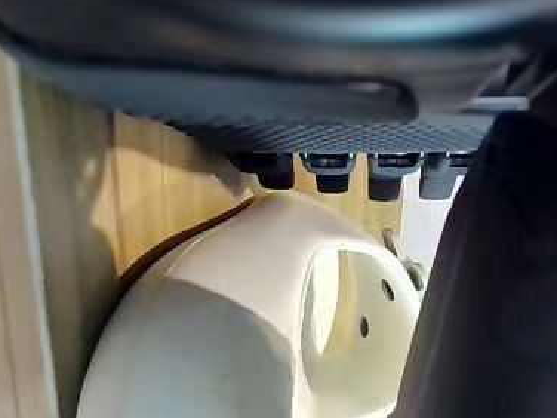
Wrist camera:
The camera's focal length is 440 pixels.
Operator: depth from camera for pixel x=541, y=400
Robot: Around 0.044 m.
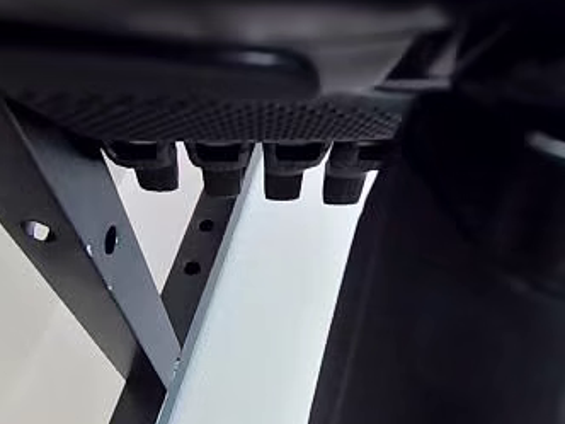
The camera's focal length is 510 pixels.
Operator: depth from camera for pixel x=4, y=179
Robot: Around 0.080 m.
